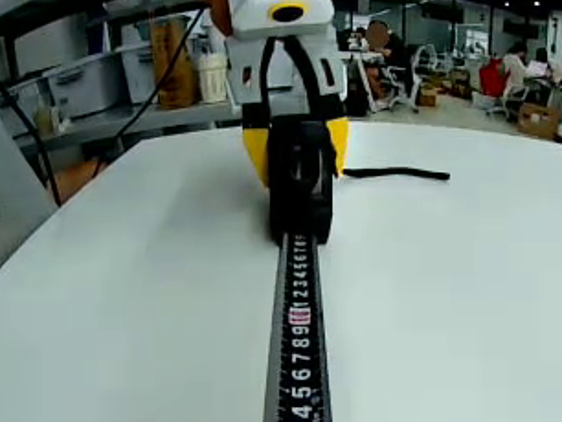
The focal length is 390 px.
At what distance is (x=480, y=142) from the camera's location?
1.780 ft

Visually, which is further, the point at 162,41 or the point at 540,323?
the point at 162,41

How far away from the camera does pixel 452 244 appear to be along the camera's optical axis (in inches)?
10.48

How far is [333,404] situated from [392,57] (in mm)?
4523

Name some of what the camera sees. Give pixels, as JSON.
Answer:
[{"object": "thin black cord", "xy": [397, 171]}]

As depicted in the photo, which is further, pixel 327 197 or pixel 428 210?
pixel 428 210

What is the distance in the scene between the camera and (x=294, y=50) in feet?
1.028

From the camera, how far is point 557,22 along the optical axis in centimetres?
434.0

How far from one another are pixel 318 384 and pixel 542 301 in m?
0.162

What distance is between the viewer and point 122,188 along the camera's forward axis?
432 millimetres

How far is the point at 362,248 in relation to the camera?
0.868 ft

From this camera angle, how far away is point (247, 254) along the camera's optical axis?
0.269 meters

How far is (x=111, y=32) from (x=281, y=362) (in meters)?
3.163

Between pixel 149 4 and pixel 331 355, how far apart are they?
2.543 m

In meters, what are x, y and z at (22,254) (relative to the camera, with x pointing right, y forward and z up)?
(-0.248, 0.315, -0.024)

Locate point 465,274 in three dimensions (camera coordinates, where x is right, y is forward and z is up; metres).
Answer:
(0.120, 0.232, -0.037)

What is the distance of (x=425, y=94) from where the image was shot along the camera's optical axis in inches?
177.62

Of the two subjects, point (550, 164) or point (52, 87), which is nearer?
point (550, 164)
